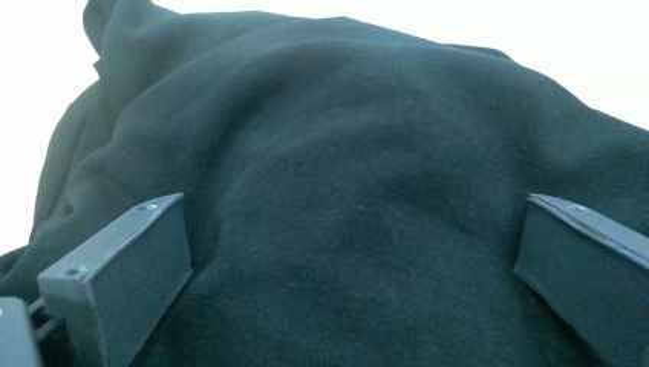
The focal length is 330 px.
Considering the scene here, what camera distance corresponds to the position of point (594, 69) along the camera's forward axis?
156 mm

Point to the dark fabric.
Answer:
(360, 201)

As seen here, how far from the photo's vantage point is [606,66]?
0.16 meters

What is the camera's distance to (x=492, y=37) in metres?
0.17

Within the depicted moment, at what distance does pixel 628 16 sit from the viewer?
0.18 m

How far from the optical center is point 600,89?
5.85 inches

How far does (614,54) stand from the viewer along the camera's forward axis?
0.529 ft

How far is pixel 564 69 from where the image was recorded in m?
0.16

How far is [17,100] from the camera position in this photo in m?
0.15
